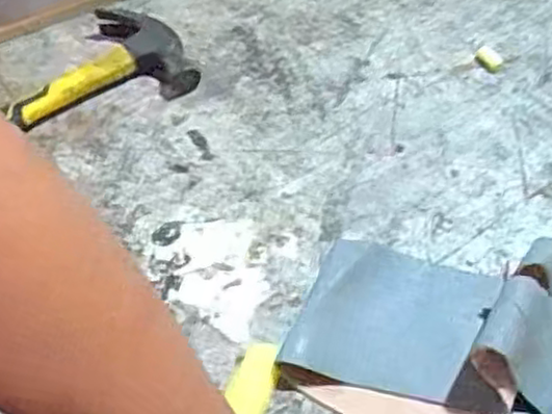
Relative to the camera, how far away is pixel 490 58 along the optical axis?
0.619m

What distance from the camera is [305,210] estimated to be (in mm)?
568

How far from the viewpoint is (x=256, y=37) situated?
0.674 meters

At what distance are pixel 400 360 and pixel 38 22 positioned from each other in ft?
1.545

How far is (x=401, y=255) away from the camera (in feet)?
1.743

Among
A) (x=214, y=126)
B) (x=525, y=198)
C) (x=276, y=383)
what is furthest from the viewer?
(x=214, y=126)

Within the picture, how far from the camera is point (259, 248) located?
55.3cm

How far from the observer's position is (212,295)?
0.535 meters

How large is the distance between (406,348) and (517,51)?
0.291 m

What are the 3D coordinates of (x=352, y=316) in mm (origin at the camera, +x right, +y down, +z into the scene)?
(52, 74, 502)

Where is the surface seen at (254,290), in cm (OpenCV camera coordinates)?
(-1.6, 6.0, 53.4)

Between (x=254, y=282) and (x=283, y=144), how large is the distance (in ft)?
0.412

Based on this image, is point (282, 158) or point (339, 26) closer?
point (282, 158)

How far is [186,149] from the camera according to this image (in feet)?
2.008

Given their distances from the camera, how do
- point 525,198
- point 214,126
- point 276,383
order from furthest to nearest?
point 214,126 > point 525,198 > point 276,383

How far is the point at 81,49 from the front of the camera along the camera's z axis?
2.251 feet

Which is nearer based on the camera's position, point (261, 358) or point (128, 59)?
point (261, 358)

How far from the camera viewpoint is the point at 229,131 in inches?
24.22

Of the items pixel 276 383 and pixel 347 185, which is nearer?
pixel 276 383

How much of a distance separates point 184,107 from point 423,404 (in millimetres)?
320

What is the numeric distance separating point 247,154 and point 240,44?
126 millimetres

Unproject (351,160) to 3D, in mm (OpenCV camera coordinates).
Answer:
(60, -37, 588)

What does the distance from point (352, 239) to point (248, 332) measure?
0.099 m
